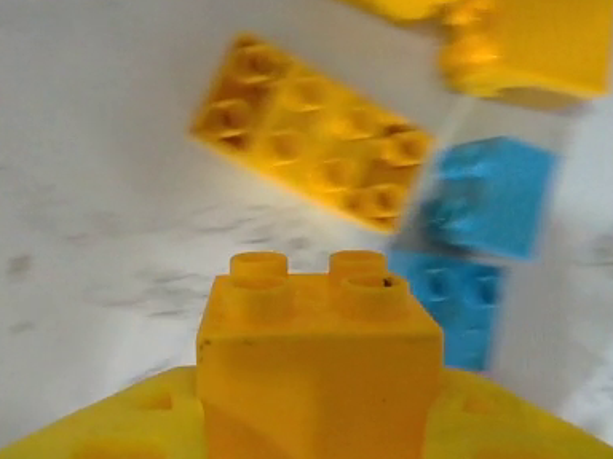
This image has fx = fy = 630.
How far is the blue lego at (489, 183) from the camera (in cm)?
17.5
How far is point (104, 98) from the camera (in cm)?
17.4
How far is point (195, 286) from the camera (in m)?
0.181
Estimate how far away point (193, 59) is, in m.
0.180
